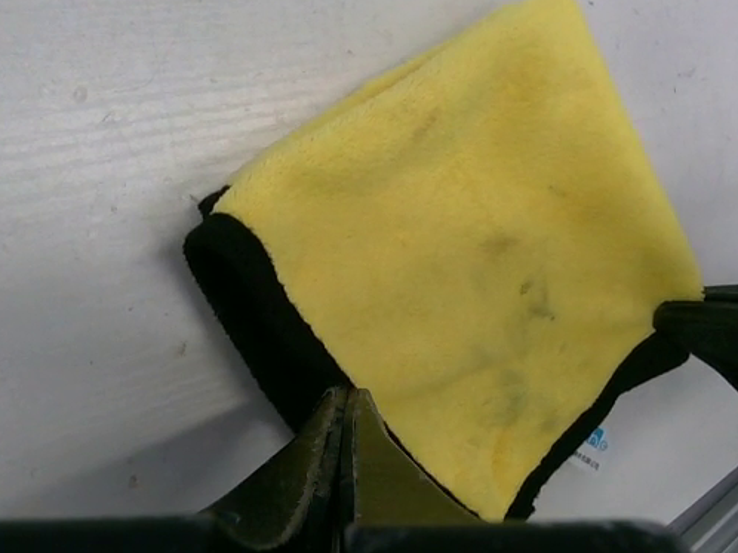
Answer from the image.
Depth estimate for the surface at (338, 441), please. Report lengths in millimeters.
It's roughly 106 millimeters from the lens.
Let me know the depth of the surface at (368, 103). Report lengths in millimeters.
Depth: 169 millimeters.
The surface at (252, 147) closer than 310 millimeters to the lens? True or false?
true
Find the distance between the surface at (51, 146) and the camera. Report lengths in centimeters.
13.9 centimeters or so.
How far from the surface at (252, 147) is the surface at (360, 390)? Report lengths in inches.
2.9 inches
